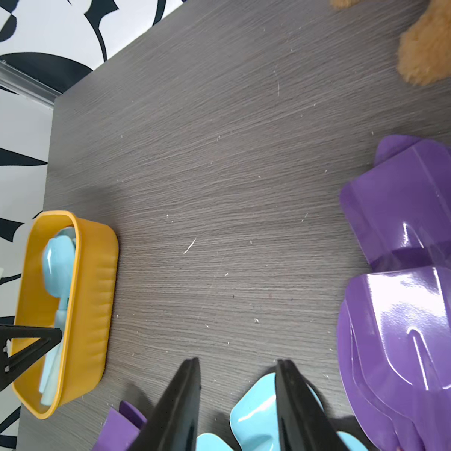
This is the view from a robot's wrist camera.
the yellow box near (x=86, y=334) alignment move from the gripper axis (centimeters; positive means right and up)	(-19.9, -16.9)
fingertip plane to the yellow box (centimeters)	16.7
